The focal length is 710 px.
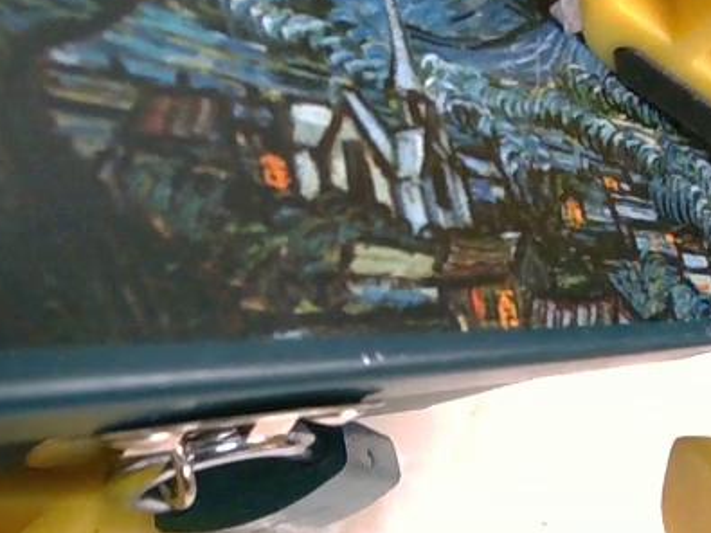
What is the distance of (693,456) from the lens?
3.31 inches

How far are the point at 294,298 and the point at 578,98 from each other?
0.156ft

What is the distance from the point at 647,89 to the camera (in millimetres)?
85

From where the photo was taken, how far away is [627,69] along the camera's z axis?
83mm

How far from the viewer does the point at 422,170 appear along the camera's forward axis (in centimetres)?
6.1

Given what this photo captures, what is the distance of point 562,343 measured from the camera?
0.214 ft

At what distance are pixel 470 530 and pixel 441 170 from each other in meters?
0.108

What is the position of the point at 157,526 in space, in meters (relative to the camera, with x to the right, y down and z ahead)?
(-0.024, 0.031, 0.090)

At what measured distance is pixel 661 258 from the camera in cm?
7.8

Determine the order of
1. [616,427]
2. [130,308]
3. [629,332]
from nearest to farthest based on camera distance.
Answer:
[130,308] → [629,332] → [616,427]

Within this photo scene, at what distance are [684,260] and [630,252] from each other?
0.011 meters

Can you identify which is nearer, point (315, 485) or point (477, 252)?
point (477, 252)

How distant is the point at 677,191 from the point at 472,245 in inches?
1.56

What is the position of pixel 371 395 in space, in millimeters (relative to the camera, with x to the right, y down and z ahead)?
(1, 10, 59)

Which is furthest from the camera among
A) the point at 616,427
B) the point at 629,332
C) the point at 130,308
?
the point at 616,427

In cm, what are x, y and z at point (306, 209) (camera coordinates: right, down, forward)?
(-0.3, -0.4, 5.2)

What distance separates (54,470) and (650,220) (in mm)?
73

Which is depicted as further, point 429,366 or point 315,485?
point 315,485

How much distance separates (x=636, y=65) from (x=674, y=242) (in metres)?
0.022

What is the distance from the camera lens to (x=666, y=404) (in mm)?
207

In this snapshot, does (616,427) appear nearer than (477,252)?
No

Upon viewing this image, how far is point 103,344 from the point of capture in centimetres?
4.1

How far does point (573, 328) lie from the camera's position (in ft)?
0.218
